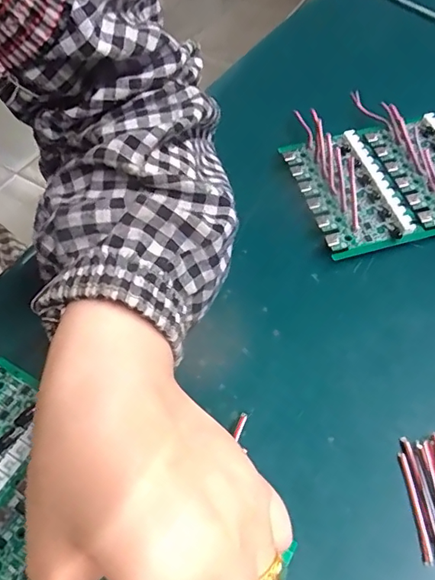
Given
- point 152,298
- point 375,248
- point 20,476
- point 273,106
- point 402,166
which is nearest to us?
point 152,298

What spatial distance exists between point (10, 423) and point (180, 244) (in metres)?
0.130

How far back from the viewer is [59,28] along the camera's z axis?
0.739 feet

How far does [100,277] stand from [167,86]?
12.9 cm

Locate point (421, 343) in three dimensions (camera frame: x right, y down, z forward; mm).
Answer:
(119, 31, 274)

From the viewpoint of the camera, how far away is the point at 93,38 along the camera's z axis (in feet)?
0.752

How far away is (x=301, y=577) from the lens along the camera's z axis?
0.204 m

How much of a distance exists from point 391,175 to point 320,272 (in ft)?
0.300

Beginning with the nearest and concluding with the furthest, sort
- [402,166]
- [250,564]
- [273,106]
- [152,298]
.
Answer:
[250,564]
[152,298]
[402,166]
[273,106]

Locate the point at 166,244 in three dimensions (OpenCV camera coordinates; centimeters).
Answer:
(-2.3, -2.1, 22.2)

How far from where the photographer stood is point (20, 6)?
217mm

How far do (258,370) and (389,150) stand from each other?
0.617ft

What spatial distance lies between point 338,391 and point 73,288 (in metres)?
0.148

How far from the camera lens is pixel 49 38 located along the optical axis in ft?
0.746

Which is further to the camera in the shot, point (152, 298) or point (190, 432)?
point (152, 298)

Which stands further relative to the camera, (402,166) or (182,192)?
(402,166)

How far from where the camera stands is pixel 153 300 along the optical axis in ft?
0.667

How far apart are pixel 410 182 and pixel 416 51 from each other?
9.15 inches

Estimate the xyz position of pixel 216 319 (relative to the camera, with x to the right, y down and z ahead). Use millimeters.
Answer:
(0, 18, 282)

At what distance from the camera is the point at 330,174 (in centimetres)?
32.6

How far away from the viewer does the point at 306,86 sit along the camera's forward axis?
24.45 inches

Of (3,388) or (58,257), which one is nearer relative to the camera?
(58,257)

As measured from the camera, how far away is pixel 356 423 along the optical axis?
244mm
